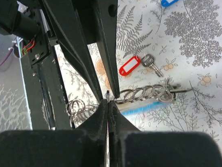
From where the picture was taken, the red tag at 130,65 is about 310 mm away.
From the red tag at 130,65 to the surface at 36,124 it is 276 mm.
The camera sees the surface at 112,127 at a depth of 84 mm.
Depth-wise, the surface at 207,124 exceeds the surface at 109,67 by 94 mm.
